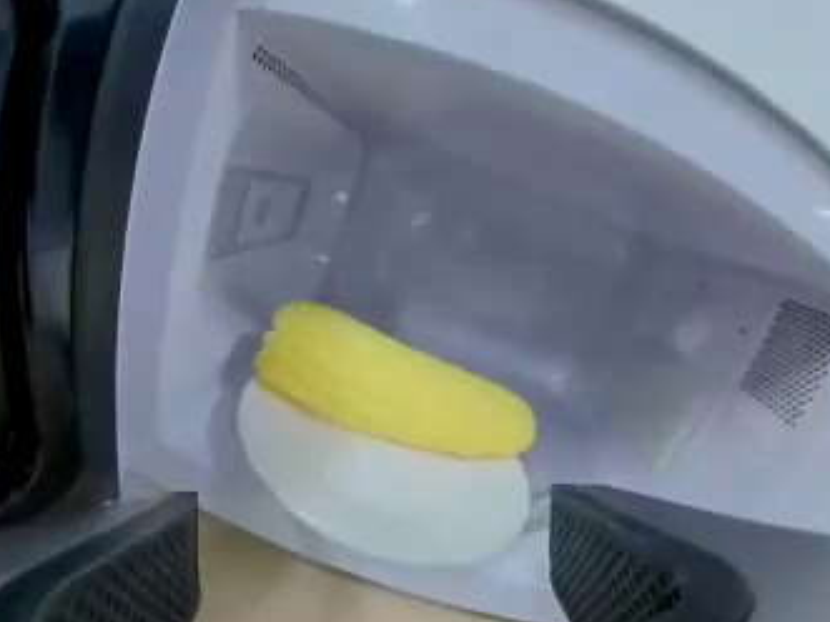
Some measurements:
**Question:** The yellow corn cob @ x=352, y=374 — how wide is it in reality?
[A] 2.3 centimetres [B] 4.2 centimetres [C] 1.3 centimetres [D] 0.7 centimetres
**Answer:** B

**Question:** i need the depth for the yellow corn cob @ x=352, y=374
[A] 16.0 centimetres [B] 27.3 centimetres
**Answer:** A

